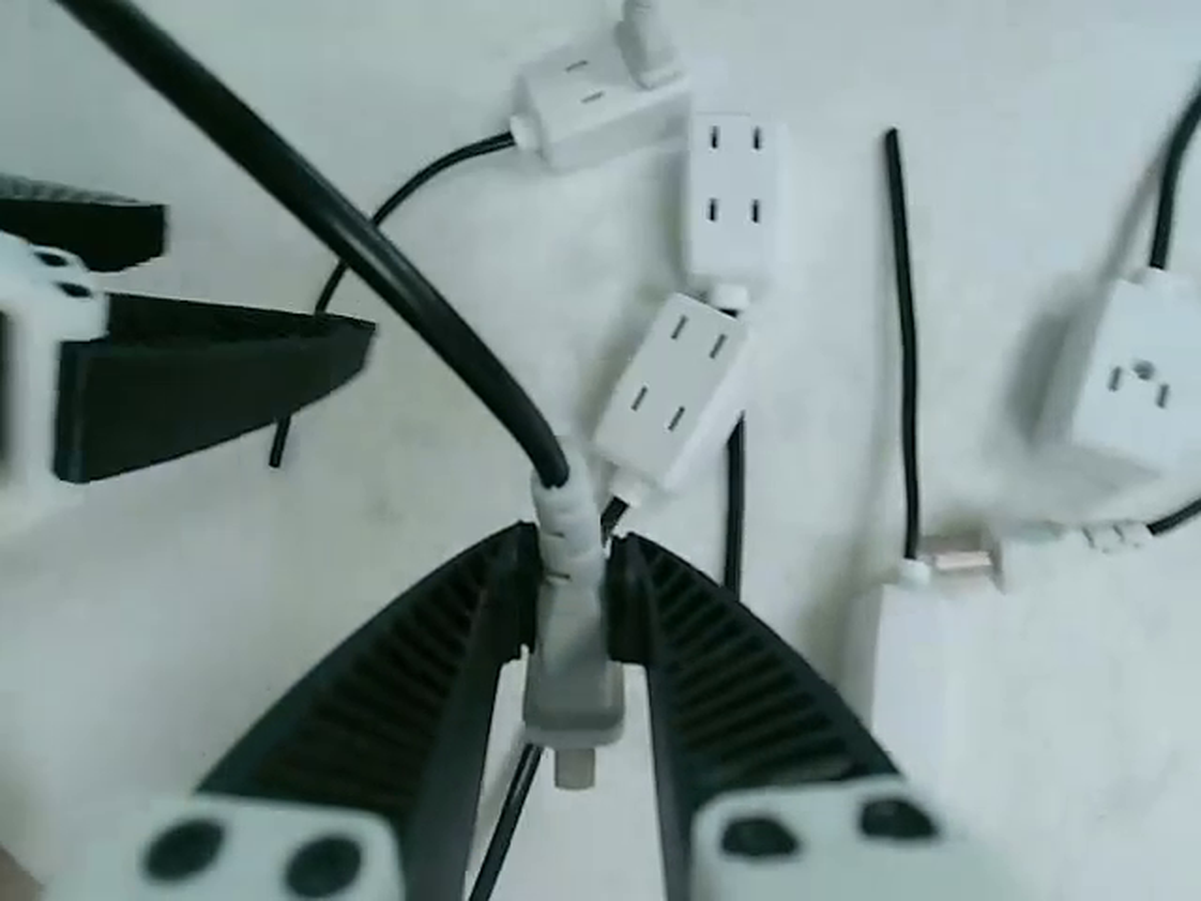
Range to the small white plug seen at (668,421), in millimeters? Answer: 228mm.
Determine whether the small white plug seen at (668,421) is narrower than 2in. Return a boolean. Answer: True
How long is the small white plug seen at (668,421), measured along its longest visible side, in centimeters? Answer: 5.8cm.
